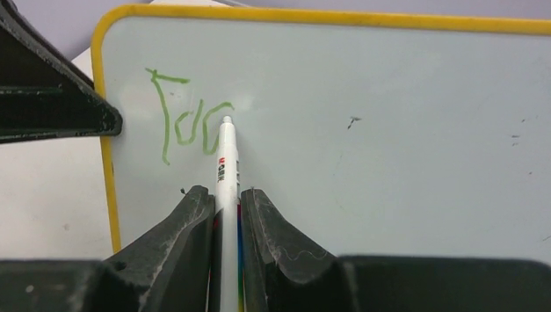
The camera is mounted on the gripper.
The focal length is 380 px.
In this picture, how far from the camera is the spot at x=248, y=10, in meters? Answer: 0.179 m
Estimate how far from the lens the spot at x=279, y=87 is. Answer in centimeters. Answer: 19.1 cm
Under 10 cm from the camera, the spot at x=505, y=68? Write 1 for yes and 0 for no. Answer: 0
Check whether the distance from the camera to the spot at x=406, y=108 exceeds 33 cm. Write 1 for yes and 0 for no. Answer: 0
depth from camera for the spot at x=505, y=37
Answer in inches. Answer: 6.9 in
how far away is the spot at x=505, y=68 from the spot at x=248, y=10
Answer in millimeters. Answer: 118 mm
